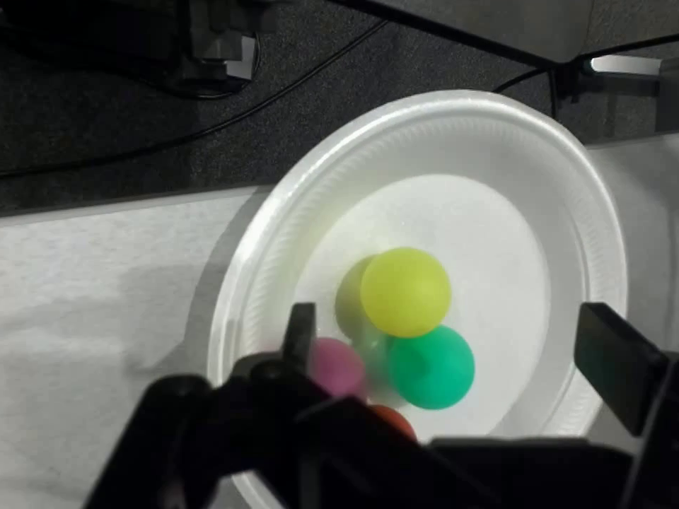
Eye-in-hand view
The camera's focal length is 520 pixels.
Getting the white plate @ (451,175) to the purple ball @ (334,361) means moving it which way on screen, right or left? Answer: left
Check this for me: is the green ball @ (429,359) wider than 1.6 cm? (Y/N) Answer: Y
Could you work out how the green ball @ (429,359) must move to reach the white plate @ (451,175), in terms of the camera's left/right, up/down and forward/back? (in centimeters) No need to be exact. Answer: right: 1; up: 8; forward: 2
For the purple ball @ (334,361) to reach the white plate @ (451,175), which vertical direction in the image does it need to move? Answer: up
